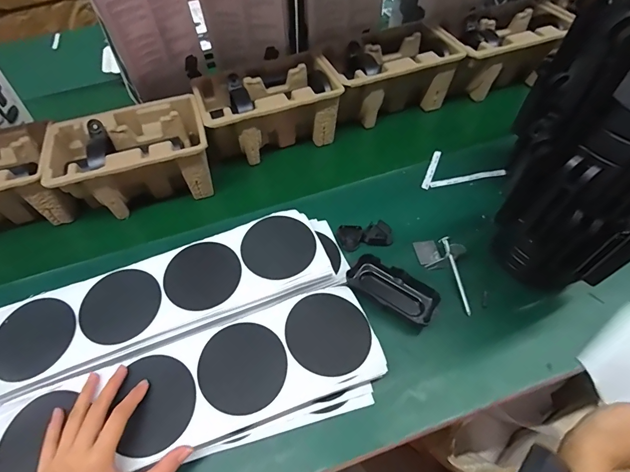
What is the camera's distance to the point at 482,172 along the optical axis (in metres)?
0.594

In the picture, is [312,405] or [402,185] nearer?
[312,405]

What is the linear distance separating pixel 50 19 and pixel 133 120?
1343mm

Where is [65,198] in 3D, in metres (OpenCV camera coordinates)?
(-0.373, -0.056, 0.509)

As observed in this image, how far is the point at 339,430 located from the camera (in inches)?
14.77

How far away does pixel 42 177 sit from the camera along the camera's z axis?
459 millimetres

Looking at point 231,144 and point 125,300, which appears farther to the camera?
point 231,144

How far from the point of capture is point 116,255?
19.43 inches

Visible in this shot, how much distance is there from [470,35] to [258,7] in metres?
0.400

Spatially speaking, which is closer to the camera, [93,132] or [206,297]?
[206,297]

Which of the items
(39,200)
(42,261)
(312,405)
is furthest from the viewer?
(42,261)

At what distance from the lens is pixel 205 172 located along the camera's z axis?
53.9 cm

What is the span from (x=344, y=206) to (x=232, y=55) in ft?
1.388

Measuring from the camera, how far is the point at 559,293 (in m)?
0.472

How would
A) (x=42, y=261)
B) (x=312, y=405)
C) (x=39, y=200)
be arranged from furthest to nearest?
(x=42, y=261) > (x=39, y=200) > (x=312, y=405)

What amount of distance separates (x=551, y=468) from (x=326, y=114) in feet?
1.713

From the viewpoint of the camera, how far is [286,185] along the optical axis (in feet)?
2.120

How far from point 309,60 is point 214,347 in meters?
0.522

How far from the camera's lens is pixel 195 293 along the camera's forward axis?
417mm

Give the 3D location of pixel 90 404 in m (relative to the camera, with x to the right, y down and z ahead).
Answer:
(-0.222, 0.167, 0.339)

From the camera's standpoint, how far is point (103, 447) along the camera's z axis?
1.005ft

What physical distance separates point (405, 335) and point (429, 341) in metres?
0.027

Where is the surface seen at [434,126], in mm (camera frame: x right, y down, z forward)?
(231, -216, 732)
